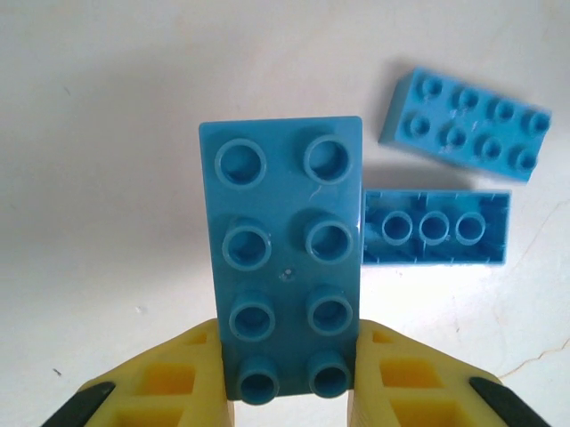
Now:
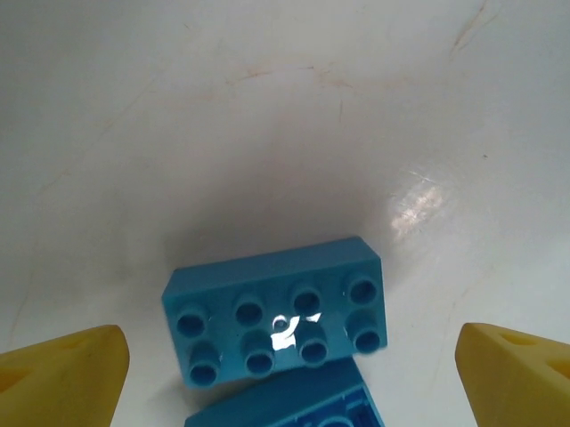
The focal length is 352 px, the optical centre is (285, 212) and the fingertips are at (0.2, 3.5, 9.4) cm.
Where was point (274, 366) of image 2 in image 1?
[462, 147]
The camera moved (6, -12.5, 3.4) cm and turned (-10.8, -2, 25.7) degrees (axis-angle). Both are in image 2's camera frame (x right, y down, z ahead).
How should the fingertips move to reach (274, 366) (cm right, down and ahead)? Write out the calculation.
Same point in image 1: (462, 147)
Lens distortion: small
Without the rotation = (462, 147) rotated by (10.8, 2, -25.7) degrees = (426, -7)
Shift in y = -7 - 366 = -373 px
Pixels from centre = -7 - 212 = -219 px
Depth = (focal length × move down - pixels from centre × move ahead) / shift = (352 × (-12.5) - (-219) × 3.4) / (-373) = (-4400 - (-744.6)) / (-373) = -3655.4 / (-373) = 9.8 cm
Right of the camera = (x - centre x) × depth / focal length = (274 - 285) × 9.8 / 352 = -0.3 cm
Down from the camera = (y - centre y) × depth / focal length = (366 - 212) × 9.8 / 352 = 4.3 cm
Offset = (right, down, depth) - fingertips = (-0.3, 4.3, 9.8) - (0.2, 3.5, 9.4) = (-0.5, 0.8, 0.4) cm
If I closed now, would that point be between the fingertips? yes
